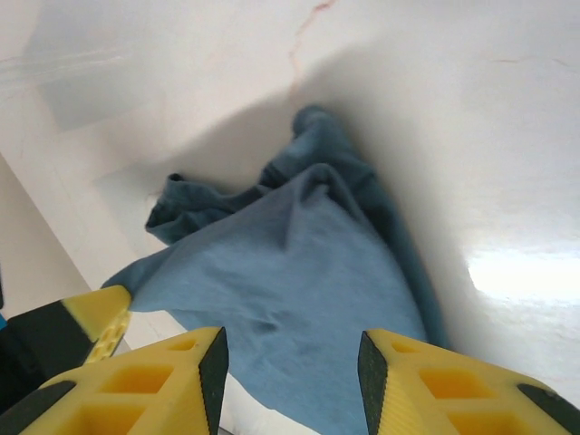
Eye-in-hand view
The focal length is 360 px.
The estimated depth of point <142, 296> from the camera is 0.241 metres.
The image puts point <554, 86> at a depth of 0.120 metres.
The camera's distance to point <444, 47> comes out to 0.134 metres.
Ranking point <332, 123> and point <227, 177> by depth, the farther comes out as point <227, 177>.
Depth comparison of point <523, 138> and point <449, 250>: the farther is point <449, 250>.
